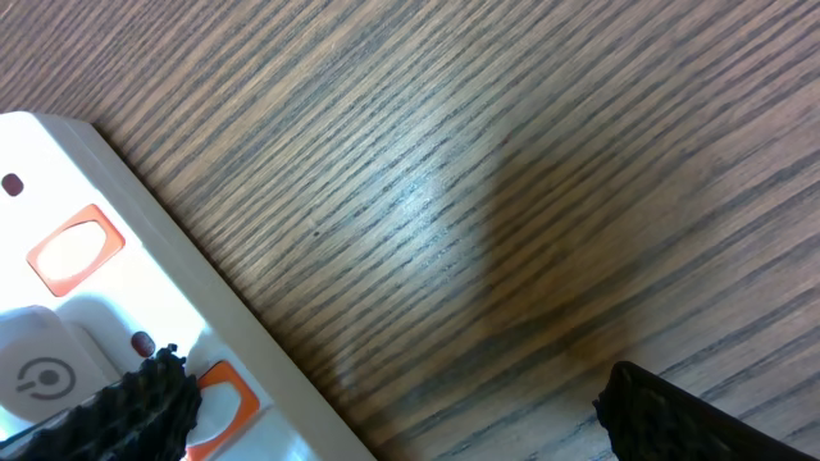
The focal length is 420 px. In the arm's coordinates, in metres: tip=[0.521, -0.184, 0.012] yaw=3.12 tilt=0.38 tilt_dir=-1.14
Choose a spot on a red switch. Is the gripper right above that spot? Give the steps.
Red switch: pixel (71, 250)
Going straight down, the gripper lands at: (419, 348)
Error right in the picture ~ -0.090 m
Error up in the picture ~ 0.028 m
Picture right, in the arm's axes = (cos(yaw), sin(yaw)) = (cos(3.12), sin(3.12)) = (-1.000, 0.022)
Picture up, in the arm's axes = (-sin(yaw), cos(yaw)) = (-0.022, -1.000)
Move = error right * picture right + error up * picture up = -0.090 * (-1.000, 0.022) + 0.028 * (-0.022, -1.000) = (0.089, -0.030) m
New position = tip + move = (0.521, -0.184) + (0.089, -0.030) = (0.610, -0.214) m
Length of the move = sqrt(0.089**2 + (-0.030)**2) = 0.094 m
Lined up (within 0.02 m)? 0.094 >= 0.02, so no
